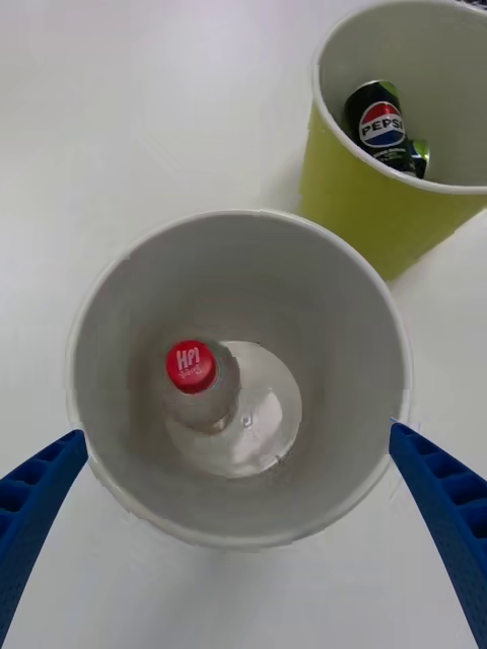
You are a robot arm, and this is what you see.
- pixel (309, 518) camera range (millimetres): 224
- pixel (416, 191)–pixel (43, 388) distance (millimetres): 422
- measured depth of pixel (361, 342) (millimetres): 290
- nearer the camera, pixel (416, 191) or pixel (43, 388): pixel (416, 191)
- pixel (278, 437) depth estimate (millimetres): 417
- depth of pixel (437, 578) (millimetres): 406
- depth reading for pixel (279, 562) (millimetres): 404
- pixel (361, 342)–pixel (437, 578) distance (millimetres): 296
